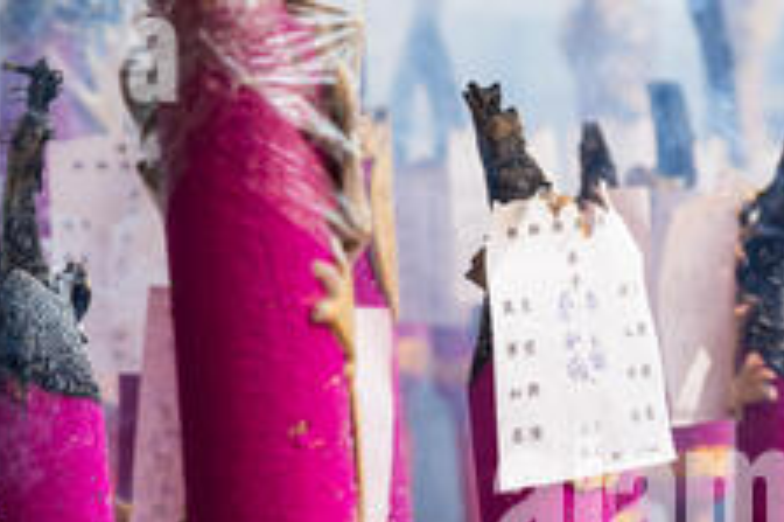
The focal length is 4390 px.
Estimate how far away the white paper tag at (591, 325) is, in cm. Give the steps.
Edge pixels: (547, 193), (588, 480)
Physical span ≈ 10.5 cm
Apparent span = √((588 - 547)² + (480 - 193)²) = 290 px
Depth = focal length · physical span / apparent span = 4390 · 10.5 / 290 = 158.9 cm
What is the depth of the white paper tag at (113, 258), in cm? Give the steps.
Edge pixels: (93, 136), (123, 375)
Physical span ≈ 9.8 cm
Apparent span = √((123 - 93)² + (375 - 136)²) = 241 px
Depth = focal length · physical span / apparent span = 4390 · 9.8 / 241 = 178.5 cm
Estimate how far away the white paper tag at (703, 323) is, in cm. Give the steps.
Edge pixels: (698, 189), (691, 425)
Physical span ≈ 9.6 cm
Apparent span = √((698 - 691)² + (425 - 189)²) = 236 px
Depth = focal length · physical span / apparent span = 4390 · 9.6 / 236 = 178.6 cm
